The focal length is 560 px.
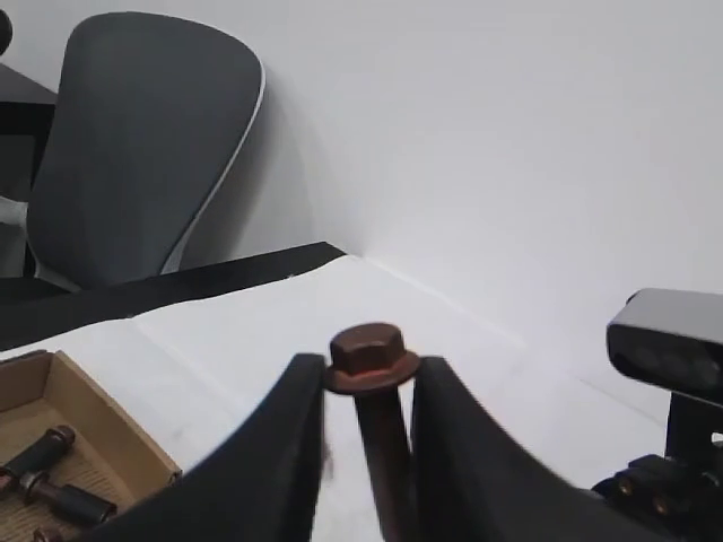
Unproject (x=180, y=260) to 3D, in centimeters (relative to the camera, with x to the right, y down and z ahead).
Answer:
(-28.6, 2.1, 87.8)

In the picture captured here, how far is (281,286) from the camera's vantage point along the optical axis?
2.241ft

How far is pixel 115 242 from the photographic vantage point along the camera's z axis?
0.930 m

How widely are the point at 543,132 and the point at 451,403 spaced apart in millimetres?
588

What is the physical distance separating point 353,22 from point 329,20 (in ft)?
0.142

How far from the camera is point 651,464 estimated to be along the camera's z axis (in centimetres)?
16.8

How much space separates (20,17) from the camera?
133.3 cm

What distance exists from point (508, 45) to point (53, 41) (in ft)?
3.559

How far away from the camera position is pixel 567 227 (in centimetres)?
63.4

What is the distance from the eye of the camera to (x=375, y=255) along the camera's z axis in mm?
816

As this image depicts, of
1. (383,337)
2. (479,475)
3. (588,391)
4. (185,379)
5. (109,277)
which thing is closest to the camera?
(479,475)

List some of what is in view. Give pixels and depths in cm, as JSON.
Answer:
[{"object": "bolt", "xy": [371, 352], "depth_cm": 10.8}]

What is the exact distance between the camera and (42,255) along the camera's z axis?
3.559 ft

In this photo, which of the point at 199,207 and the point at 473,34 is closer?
the point at 473,34

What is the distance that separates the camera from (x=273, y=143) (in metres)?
0.905

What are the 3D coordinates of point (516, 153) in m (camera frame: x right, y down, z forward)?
(0.181, -0.110, 0.654)

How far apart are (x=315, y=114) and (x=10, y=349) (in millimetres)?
521

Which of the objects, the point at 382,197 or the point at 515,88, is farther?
the point at 382,197
